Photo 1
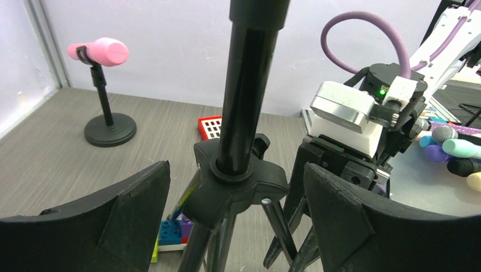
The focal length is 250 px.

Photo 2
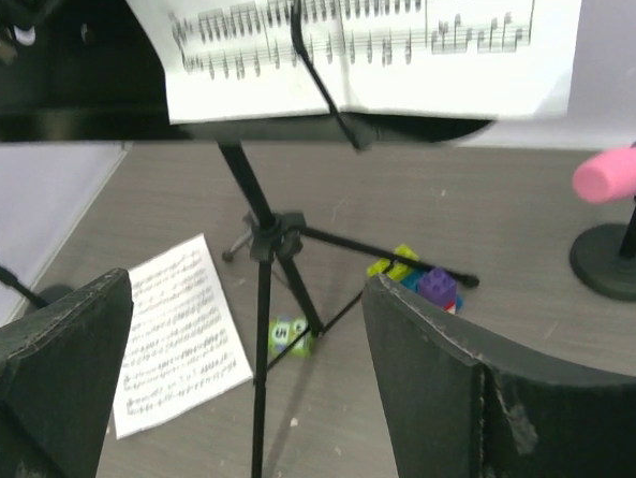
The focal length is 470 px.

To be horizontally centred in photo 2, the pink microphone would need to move left.
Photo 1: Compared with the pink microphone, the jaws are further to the right in the image.
